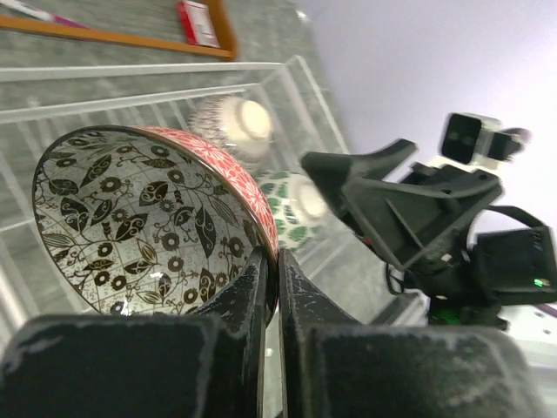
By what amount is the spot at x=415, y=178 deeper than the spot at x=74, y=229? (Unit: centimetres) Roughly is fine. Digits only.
14
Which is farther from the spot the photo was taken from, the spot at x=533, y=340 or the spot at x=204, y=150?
spot at x=533, y=340
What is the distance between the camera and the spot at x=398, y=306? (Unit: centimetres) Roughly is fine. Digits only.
72
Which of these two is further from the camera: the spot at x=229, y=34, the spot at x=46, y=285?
spot at x=229, y=34
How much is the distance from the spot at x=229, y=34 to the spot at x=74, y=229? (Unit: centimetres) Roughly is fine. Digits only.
46
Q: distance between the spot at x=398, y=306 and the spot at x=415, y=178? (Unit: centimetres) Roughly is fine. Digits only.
48
